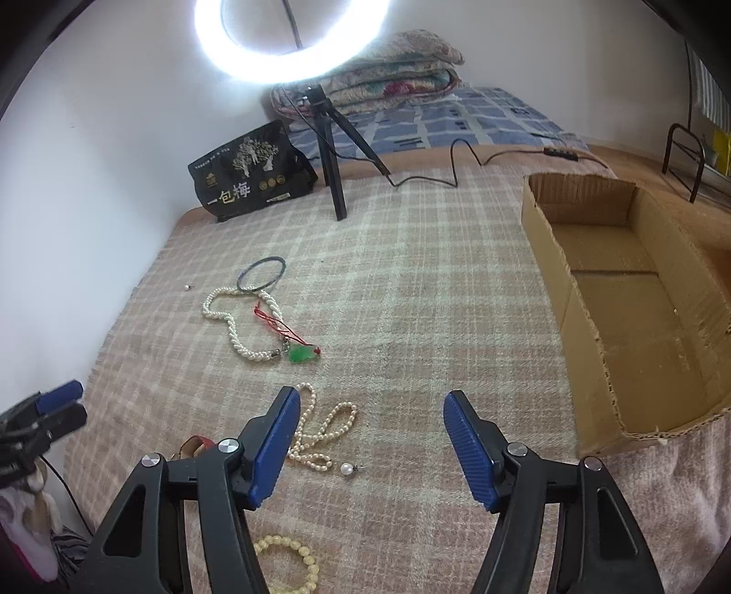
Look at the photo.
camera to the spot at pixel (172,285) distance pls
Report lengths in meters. Approx. 0.40 meters
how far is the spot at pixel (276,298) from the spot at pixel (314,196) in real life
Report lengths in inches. Approx. 9 inches
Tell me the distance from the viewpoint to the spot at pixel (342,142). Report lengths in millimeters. Approx. 653 millimeters
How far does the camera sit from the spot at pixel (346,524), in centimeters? Approx. 15 centimeters
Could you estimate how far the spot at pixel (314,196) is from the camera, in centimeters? Approx. 44 centimeters
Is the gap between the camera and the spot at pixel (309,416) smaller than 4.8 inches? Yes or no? No
